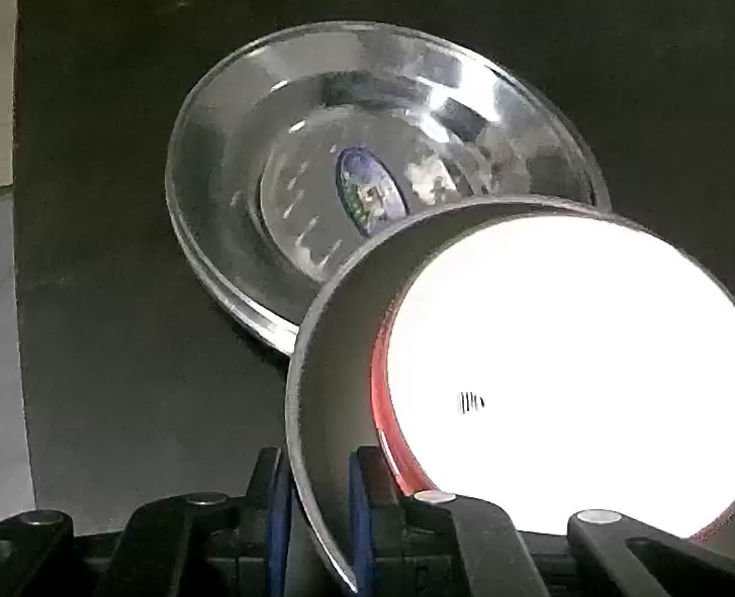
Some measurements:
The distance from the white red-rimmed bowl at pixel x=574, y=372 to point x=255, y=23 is 10.6 inches.
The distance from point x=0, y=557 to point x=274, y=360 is 7.2 inches.
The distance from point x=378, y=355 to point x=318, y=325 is 0.7 inches.
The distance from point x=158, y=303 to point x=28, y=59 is 6.0 inches.
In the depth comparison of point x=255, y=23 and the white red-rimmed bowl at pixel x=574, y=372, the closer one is the white red-rimmed bowl at pixel x=574, y=372.
